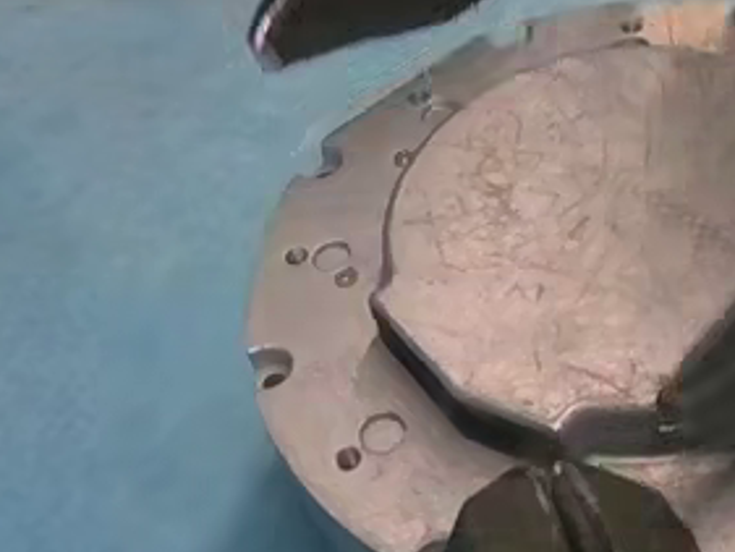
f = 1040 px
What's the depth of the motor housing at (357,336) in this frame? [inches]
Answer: 4.9 in, roughly.
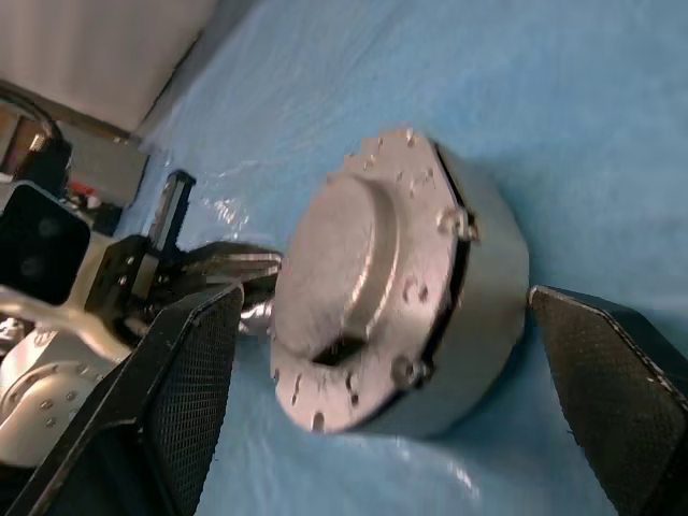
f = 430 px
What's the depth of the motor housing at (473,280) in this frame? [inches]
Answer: 3.6 in, roughly.
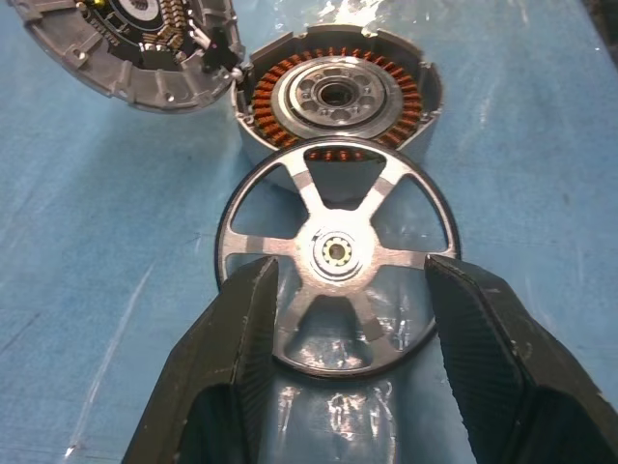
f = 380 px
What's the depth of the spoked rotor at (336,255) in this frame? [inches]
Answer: 4.7 in, roughly.
